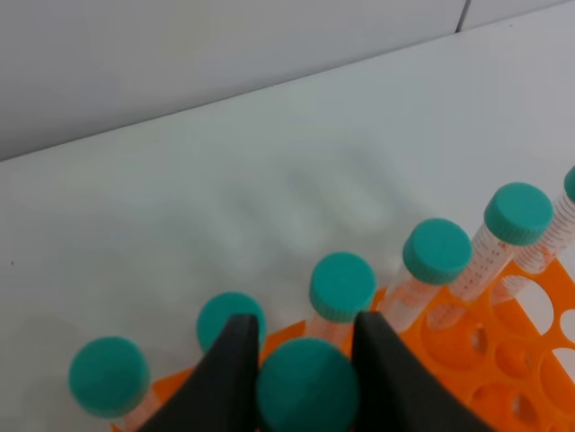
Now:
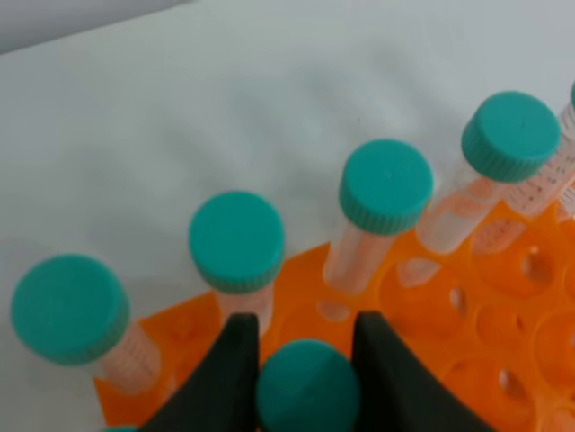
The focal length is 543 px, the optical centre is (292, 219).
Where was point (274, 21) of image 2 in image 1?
[265, 123]
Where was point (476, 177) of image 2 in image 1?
[413, 279]
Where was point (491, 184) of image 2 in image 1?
[424, 284]
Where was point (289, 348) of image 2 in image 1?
moved
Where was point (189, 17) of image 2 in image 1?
[193, 119]
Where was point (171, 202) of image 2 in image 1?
[174, 281]
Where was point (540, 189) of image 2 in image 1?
[471, 281]
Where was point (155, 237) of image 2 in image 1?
[161, 311]
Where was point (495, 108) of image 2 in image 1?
[423, 229]
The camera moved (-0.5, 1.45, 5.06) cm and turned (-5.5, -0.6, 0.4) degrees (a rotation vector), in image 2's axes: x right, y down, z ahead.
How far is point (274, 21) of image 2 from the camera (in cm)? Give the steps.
Same point in image 1: (265, 123)
Lens distortion: small
With the camera's turn undone = (265, 123) rotated by (5.5, 0.6, -0.4) degrees = (269, 68)
Disparity in y = 68 − 21 = 47 px
Pixels from centre = 68 − 219 = -151 px
Depth = (focal length × move down − pixels from centre × move ahead) ÷ disparity = (543 × 1.45 − (-151) × 5.06) ÷ 47 = (787.35 − (-764.06)) ÷ 47 = 1551.41 ÷ 47 = 33.0 cm
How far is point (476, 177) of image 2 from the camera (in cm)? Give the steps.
Same point in image 1: (413, 279)
Lens distortion: small
With the camera's turn undone = (413, 279) rotated by (5.5, 0.6, -0.4) degrees = (418, 226)
Disparity in x = 418 − 476 = -58 px
Pixels from centre = 418 − 292 = 126 px
Depth = (focal length × move right − pixels from centre × move ahead) ÷ disparity = (543 × (-0.5) − 126 × 5.06) ÷ (-58) = (-271.5 − 637.56) ÷ (-58) = -909.06 ÷ (-58) = 15.7 cm
